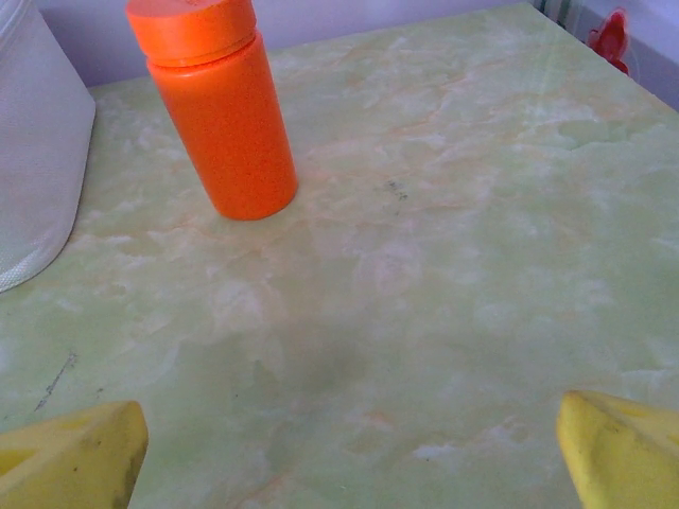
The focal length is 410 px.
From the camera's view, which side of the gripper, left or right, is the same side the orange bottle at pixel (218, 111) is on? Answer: left
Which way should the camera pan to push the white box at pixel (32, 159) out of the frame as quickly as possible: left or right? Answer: right
